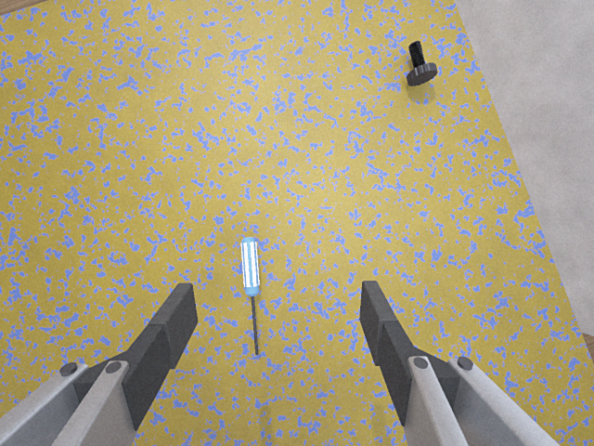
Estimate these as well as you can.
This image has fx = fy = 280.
**Pick the nearer of the surface at (540, 111) and the screwdriver at (251, 277).**
The screwdriver at (251, 277).

**What's the distance to the bolt at (420, 68) from the camera position?**
10.8 inches.

**For this image, is the surface at (538, 289) less than 17 inches away from the camera? True or false?**
True.

